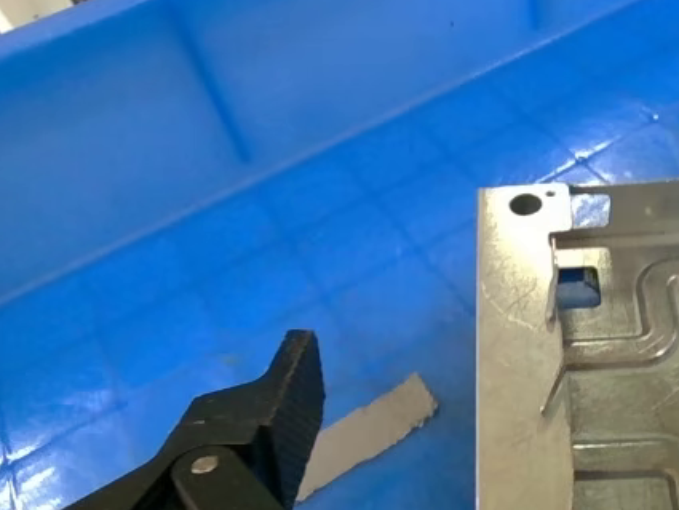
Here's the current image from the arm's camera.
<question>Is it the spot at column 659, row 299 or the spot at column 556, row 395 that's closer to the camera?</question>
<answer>the spot at column 556, row 395</answer>
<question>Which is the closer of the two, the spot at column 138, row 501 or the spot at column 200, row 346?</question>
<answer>the spot at column 138, row 501</answer>
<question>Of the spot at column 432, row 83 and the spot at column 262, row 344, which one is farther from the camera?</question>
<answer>the spot at column 432, row 83</answer>
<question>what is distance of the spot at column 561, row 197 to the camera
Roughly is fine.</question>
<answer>0.23 metres</answer>
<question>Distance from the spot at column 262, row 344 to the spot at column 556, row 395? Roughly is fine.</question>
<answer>0.13 metres</answer>
